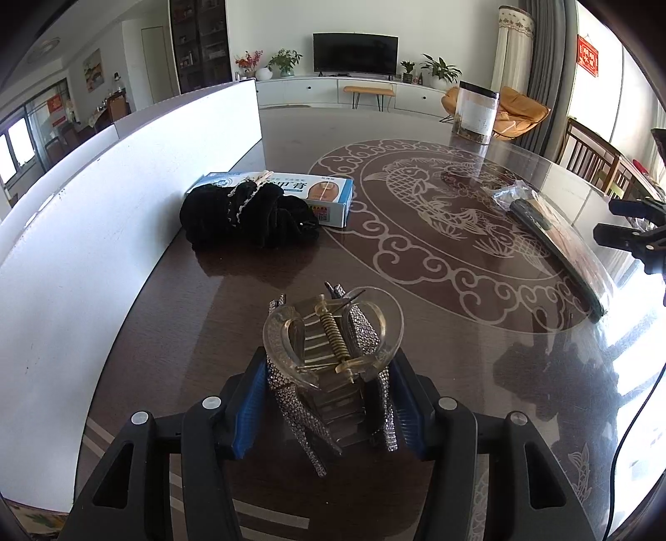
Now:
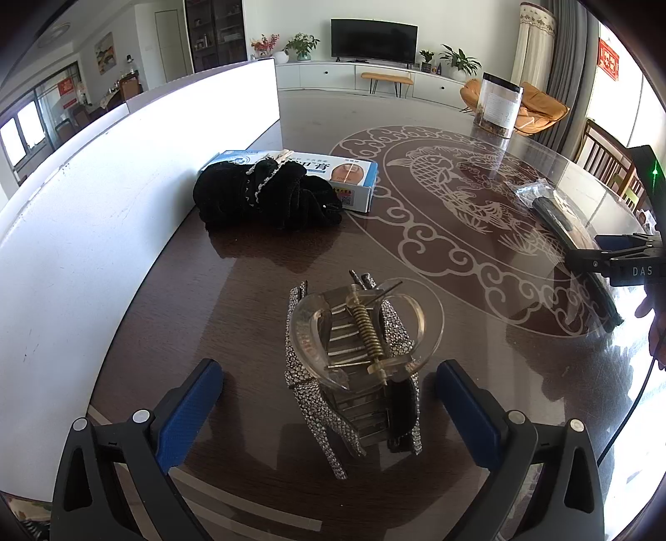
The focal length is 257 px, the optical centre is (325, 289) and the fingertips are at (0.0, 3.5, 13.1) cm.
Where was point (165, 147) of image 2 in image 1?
[152, 171]
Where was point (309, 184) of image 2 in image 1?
[285, 204]
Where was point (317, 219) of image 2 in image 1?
[295, 236]
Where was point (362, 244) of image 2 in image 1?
[339, 257]
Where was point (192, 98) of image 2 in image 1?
[177, 121]
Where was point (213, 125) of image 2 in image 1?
[197, 148]
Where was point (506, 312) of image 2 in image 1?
[482, 314]
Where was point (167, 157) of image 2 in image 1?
[155, 180]
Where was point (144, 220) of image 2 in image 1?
[135, 242]
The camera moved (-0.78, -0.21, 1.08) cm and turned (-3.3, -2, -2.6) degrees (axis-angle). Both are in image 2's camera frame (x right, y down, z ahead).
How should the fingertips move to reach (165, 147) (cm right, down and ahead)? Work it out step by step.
Same point in image 1: (152, 171)
Lens distortion: too large to triangulate
Depth by eye ≈ 14.5 cm
Right of the camera ≈ -12.2 cm
Down from the camera ≈ -10.8 cm
Offset = (right, down, depth) − fingertips = (-12.2, -10.8, 14.5) − (0.0, 3.5, 13.1) = (-12.2, -14.3, 1.4) cm
If I closed now, would that point be between the fingertips? no
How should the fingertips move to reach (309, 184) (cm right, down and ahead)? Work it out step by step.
Same point in image 1: (285, 204)
Lens distortion: small
Without the rotation = (285, 204) rotated by (3.3, 2, 2.6) degrees = (298, 186)
Shift in x = 298 − 309 = -11 px
Pixels from centre = 298 − 325 = -27 px
Depth = (focal length × move right − pixels from centre × move ahead) ÷ shift = (257 × (-0.78) − (-27) × 1.08) ÷ (-11) = (-200.46 − (-29.16)) ÷ (-11) = -171.3 ÷ (-11) = 15.6 cm
Right of the camera ≈ -1.1 cm
Down from the camera ≈ -6.7 cm
Offset = (right, down, depth) − fingertips = (-1.1, -6.7, 15.6) − (0.0, 3.5, 13.1) = (-1.1, -10.2, 2.5) cm
If I closed now, would that point be between the fingertips? no
